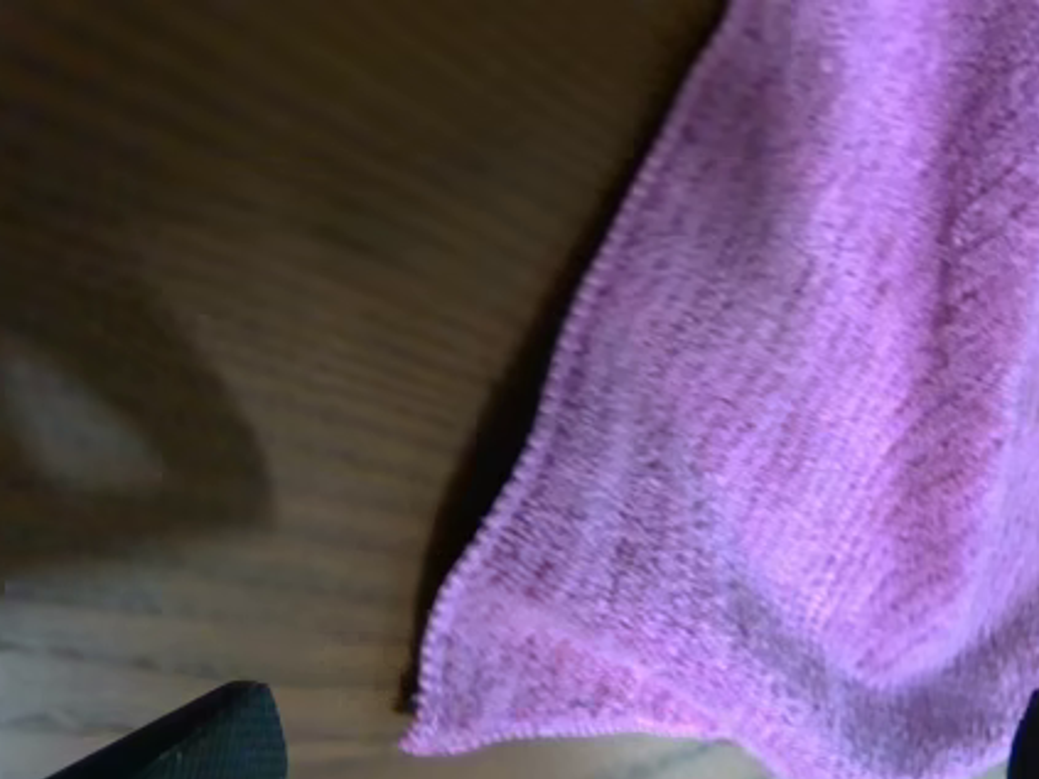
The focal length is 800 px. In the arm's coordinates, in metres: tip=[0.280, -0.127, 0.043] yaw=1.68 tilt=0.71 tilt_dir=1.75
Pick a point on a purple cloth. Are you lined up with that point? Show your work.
Purple cloth: pixel (964, 185)
Spot straight below the gripper: (444, 565)
Offset right in the image ~ 0.123 m
Offset up in the image ~ 0.052 m
Image right, in the arm's axes = (cos(yaw), sin(yaw)) = (cos(1.68), sin(1.68)) = (-0.109, 0.994)
Image up, in the arm's axes = (-sin(yaw), cos(yaw)) = (-0.994, -0.109)
Move = offset right * image right + offset up * image up = 0.123 * (-0.109, 0.994) + 0.052 * (-0.994, -0.109) = (-0.065, 0.117) m
Target = tip + move = (0.280, -0.127) + (-0.065, 0.117) = (0.215, -0.010) m
Length of the move = sqrt((-0.065)**2 + 0.117**2) = 0.134 m
Lined up (within 0.02 m)? 0.134 >= 0.02, so no
